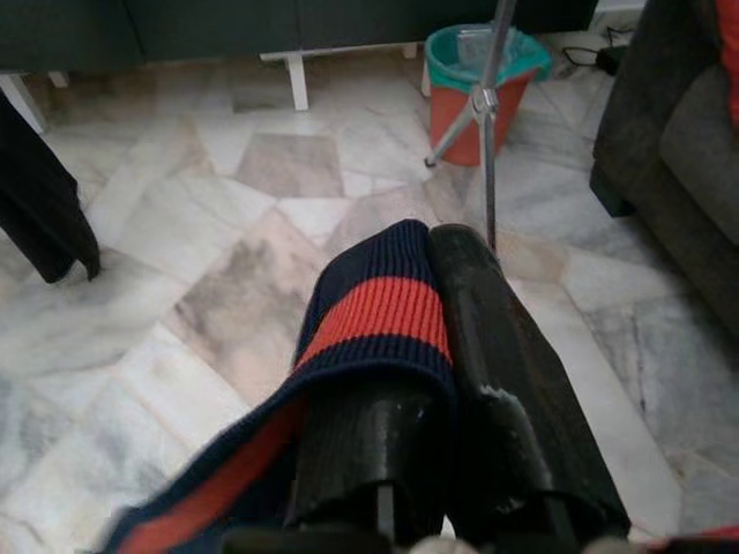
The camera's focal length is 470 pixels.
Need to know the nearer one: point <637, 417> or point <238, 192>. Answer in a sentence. The closer one is point <637, 417>.
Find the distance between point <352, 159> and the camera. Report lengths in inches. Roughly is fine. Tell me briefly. Approximately 49 in.
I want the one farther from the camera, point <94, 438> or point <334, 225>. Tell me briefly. Point <334, 225>, by depth.
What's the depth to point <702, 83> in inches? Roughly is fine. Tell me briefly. 31 in, roughly.
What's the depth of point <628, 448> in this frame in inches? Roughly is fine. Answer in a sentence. Its depth is about 31 in.
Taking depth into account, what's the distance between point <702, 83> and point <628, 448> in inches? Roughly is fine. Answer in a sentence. It comes to 25 in.
